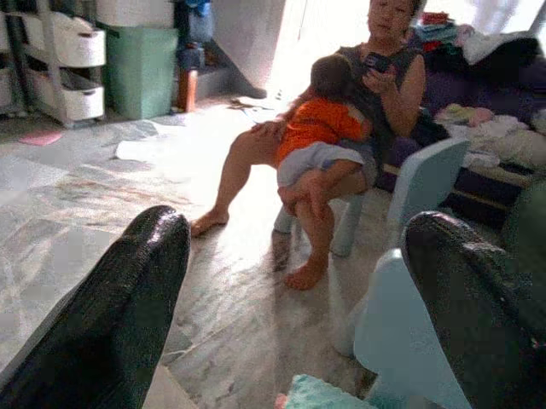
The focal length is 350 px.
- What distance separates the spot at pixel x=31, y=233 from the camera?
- Depth: 121.2 cm.
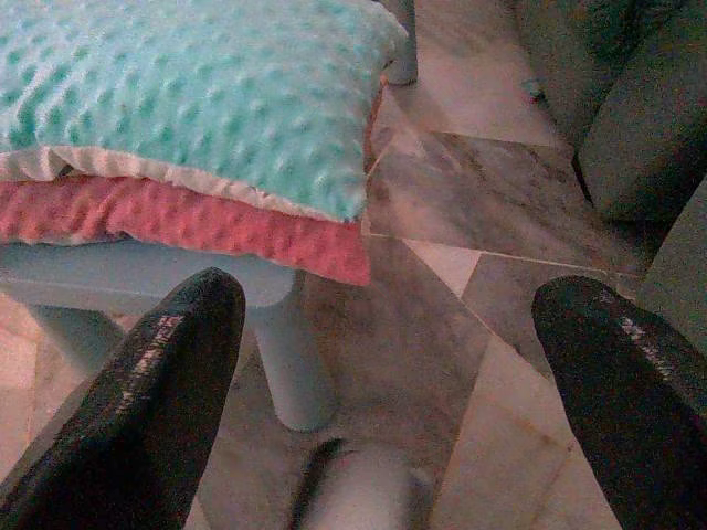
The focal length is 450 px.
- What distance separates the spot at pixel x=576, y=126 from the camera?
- Depth: 83.3 cm.
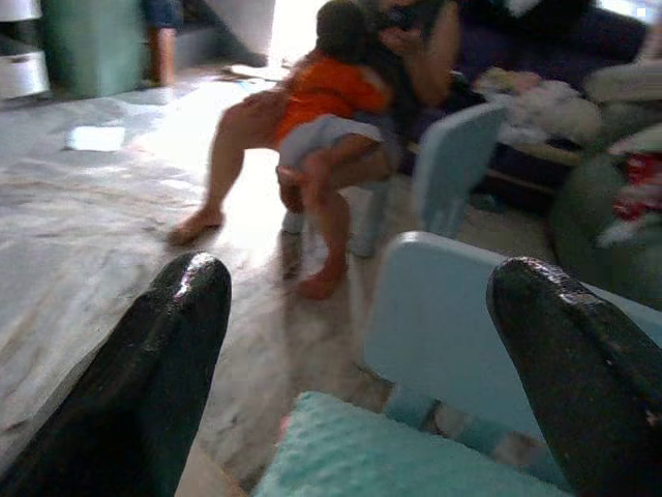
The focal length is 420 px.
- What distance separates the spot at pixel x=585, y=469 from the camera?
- Depth: 7.1 cm.
